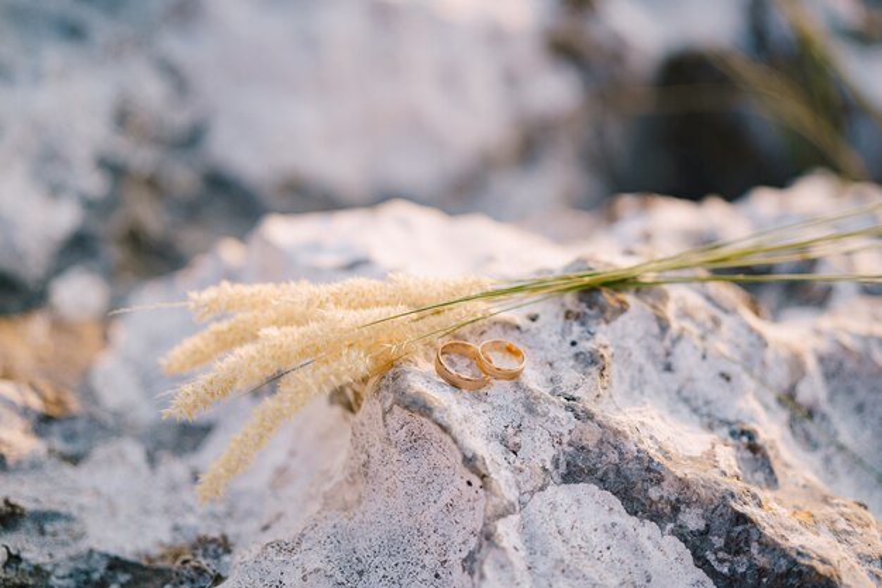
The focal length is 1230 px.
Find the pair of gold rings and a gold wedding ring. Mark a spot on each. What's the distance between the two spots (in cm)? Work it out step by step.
Pair of gold rings: pixel (481, 363), depth ≈ 45.3 cm
Gold wedding ring: pixel (452, 372), depth ≈ 44.5 cm
Difference across the image ≈ 1.1 cm
Depth difference = 45.3 - 44.5 = 0.8 cm
Total distance = √(difference across the image² + depth difference²) = √(1.1² + 0.8²) = 1.4 cm
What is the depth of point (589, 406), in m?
0.450
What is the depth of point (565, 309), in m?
0.498
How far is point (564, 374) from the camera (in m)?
0.469
